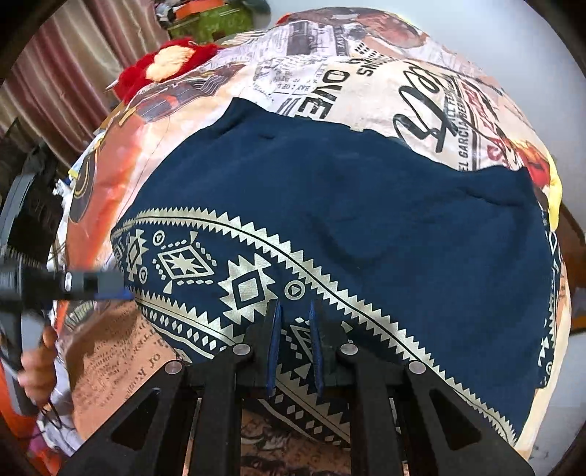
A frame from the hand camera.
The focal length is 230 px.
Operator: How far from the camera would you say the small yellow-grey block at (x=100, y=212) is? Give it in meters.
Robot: The camera can't see the small yellow-grey block from here.
Operator: Roughly how far is the spot at pixel (x=303, y=335) from the spot at pixel (x=397, y=366) in the actual scene? Give it in meters.
Robot: Approximately 0.053 metres.
Operator: Is the spot at pixel (x=338, y=308) farther from the camera than the spot at pixel (x=380, y=96)? (Y/N)
Robot: N.
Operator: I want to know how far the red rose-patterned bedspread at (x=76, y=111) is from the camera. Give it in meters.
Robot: I don't see a red rose-patterned bedspread.
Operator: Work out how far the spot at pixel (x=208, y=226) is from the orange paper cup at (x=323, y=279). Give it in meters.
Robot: I don't see any orange paper cup in this image.
